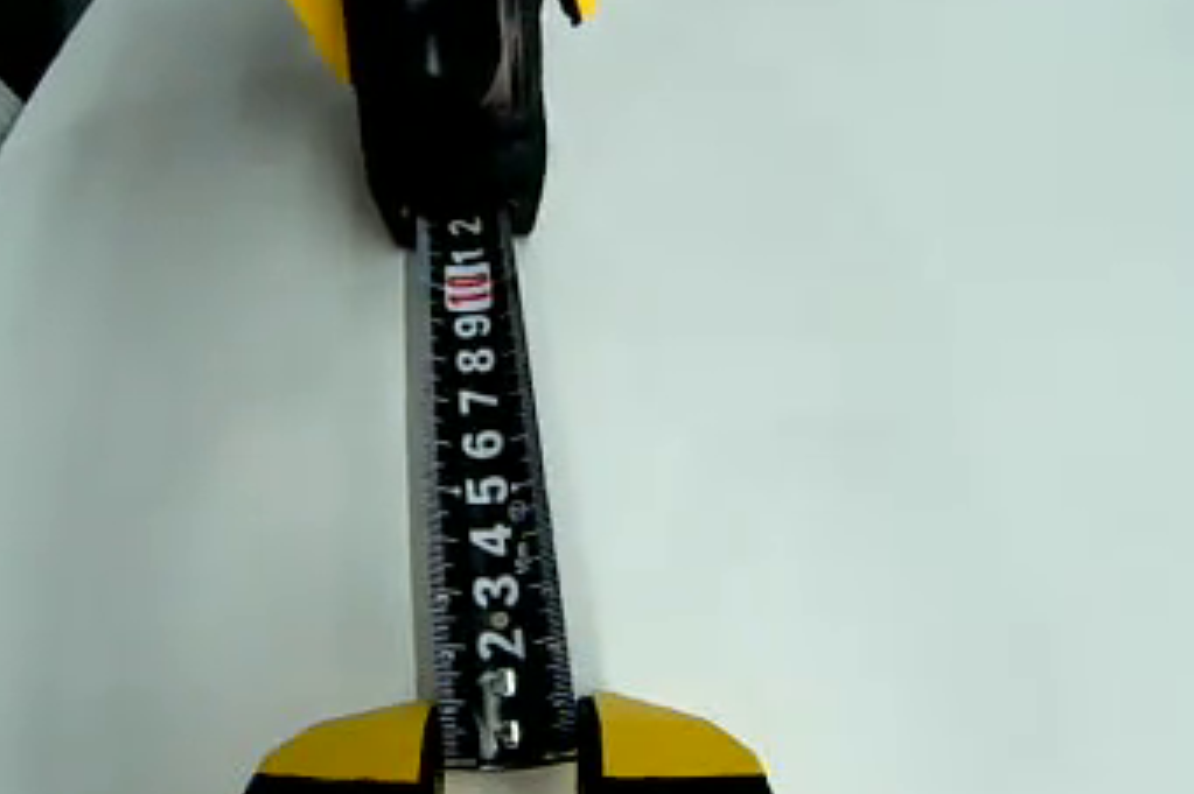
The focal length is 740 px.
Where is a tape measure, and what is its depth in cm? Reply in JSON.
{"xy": [498, 669], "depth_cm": 11.6}
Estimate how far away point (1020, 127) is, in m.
0.21
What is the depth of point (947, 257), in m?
0.18
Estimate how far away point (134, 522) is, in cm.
14.9
